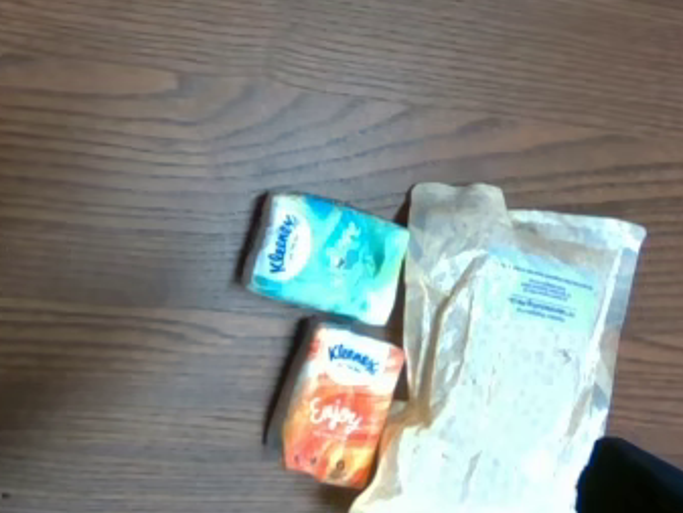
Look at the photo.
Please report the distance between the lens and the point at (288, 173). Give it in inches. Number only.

13.8

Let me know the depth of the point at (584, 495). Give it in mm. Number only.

102

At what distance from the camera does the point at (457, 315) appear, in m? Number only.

0.343

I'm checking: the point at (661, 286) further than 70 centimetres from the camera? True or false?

false

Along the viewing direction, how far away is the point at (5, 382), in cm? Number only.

31.0

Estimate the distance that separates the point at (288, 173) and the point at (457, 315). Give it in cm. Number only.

11.4

